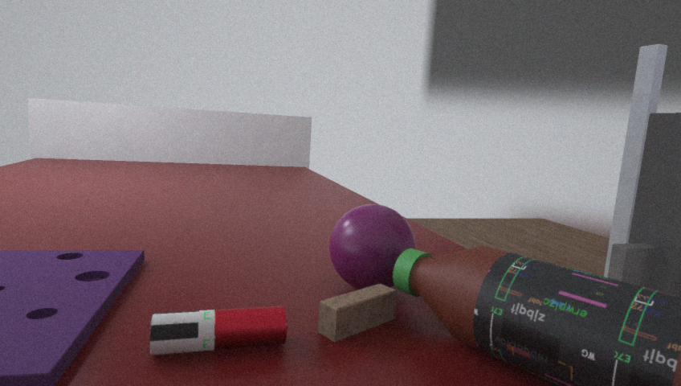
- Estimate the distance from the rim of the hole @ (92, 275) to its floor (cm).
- 0.6cm
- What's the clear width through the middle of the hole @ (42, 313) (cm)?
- 1.5cm
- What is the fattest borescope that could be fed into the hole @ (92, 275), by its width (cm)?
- 2.2cm
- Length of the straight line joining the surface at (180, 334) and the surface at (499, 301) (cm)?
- 16.5cm
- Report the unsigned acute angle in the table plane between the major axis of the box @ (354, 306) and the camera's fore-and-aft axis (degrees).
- 47 deg
